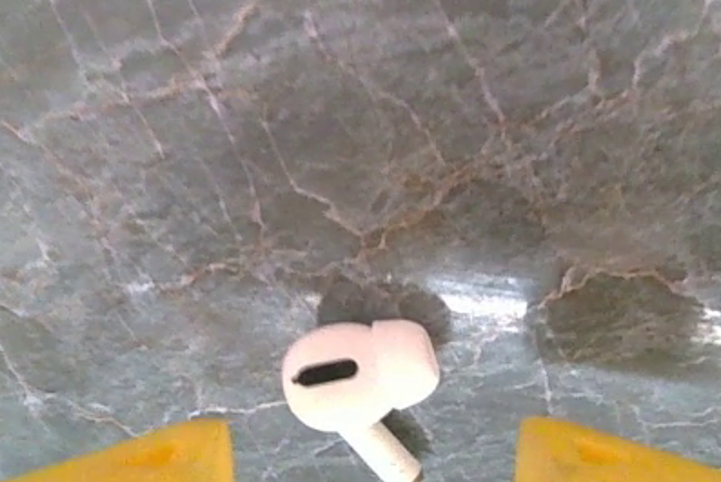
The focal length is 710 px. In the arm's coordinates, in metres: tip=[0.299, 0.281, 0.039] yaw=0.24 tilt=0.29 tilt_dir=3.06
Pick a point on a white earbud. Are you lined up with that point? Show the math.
White earbud: at (349, 371)
Spot straight below the gripper: (393, 401)
Gap right in the image ≈ -0.006 m
Gap up in the image ≈ 0.004 m
Image right, in the arm's axes = (cos(yaw), sin(yaw)) = (cos(0.24), sin(0.24)) = (0.971, 0.238)
Image up, in the arm's axes = (-sin(yaw), cos(yaw)) = (-0.238, 0.971)
Move = gap right × image right + gap up × image up = -0.006 × (0.971, 0.238) + 0.004 × (-0.238, 0.971) = (-0.007, 0.002) m
Target = tip + move = (0.299, 0.281) + (-0.007, 0.002) = (0.292, 0.283) m
Length of the move = √((-0.007)² + 0.002²) = 0.007 m
Lined up (within 0.02 m)? 0.007 < 0.02, so yes
